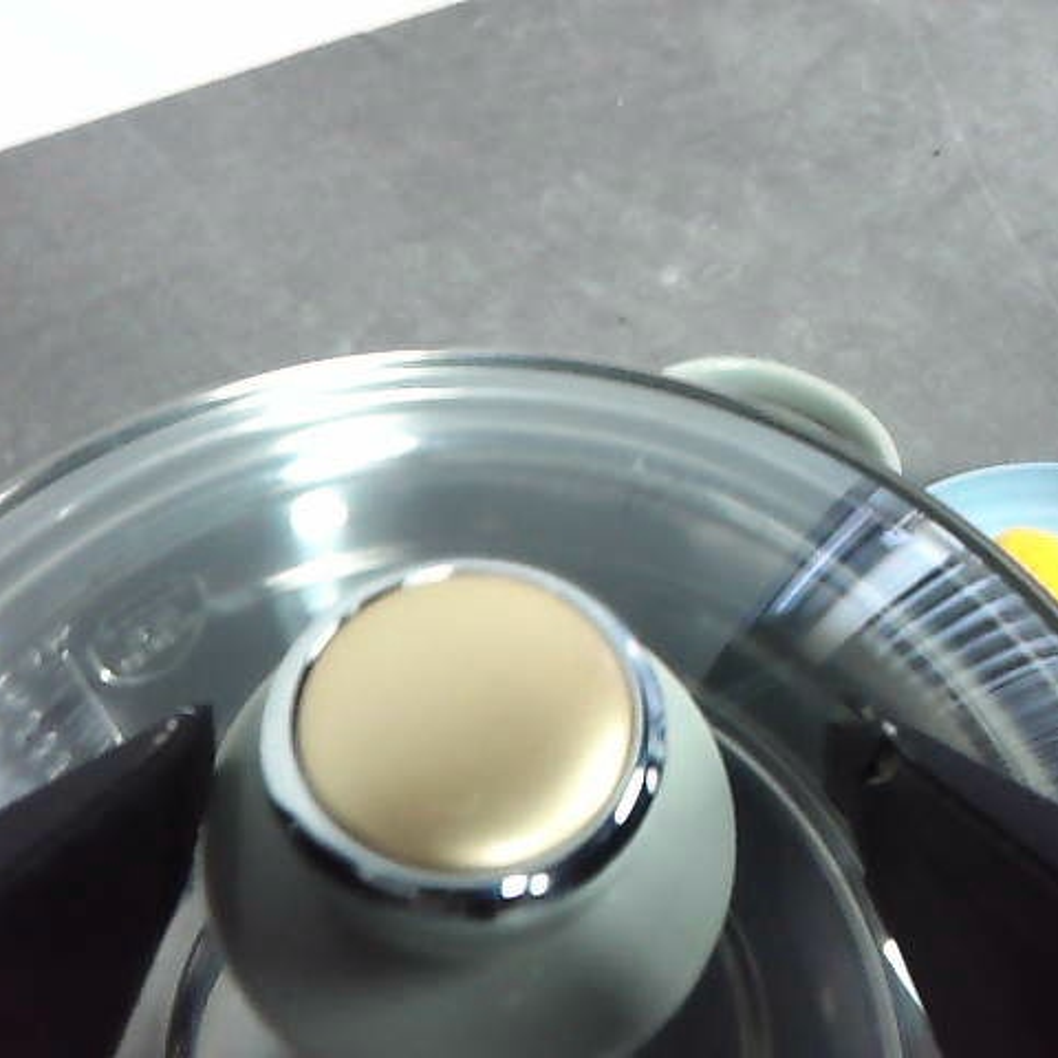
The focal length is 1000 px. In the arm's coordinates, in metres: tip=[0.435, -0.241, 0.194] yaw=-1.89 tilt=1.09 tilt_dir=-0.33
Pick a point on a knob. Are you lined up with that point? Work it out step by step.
Knob: pixel (468, 796)
Going straight down, the gripper lands at: (525, 732)
Gap right in the picture ≈ -0.007 m
Gap up in the picture ≈ -0.018 m
Picture right, in the arm's axes = (cos(yaw), sin(yaw)) = (cos(-1.89), sin(-1.89)) = (-0.314, -0.949)
Picture up, in the arm's axes = (-sin(yaw), cos(yaw)) = (0.949, -0.314)
Move = gap right × picture right + gap up × picture up = -0.007 × (-0.314, -0.949) + (-0.018) × (0.949, -0.314) = (-0.015, 0.012) m
Goal = tip + move = (0.435, -0.241) + (-0.015, 0.012) = (0.420, -0.229) m
Length of the move = √((-0.015)² + 0.012²) = 0.019 m
Lined up (within 0.02 m)? 0.019 < 0.02, so yes
